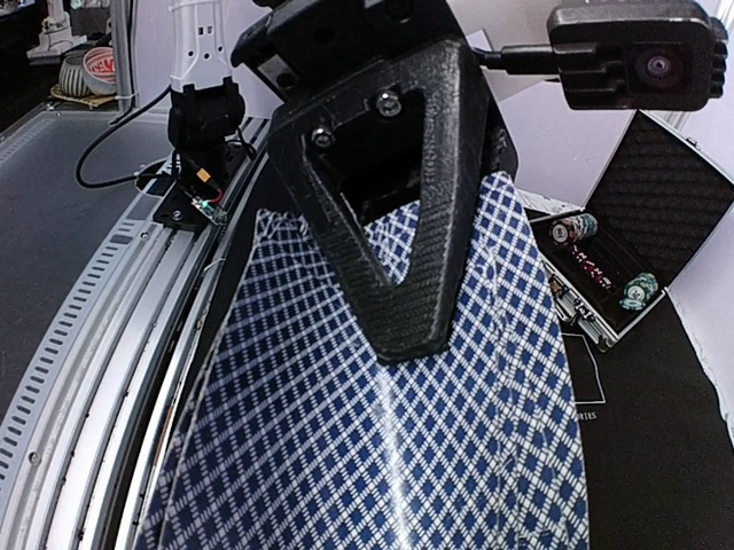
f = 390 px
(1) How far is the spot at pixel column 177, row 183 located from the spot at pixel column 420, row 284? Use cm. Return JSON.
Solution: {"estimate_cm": 47.5}
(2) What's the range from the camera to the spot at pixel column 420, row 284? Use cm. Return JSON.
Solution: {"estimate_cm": 7.8}
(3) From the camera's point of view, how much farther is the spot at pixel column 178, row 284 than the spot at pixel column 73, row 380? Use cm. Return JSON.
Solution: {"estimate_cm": 10.3}
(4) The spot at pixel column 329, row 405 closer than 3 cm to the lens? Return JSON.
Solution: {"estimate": false}
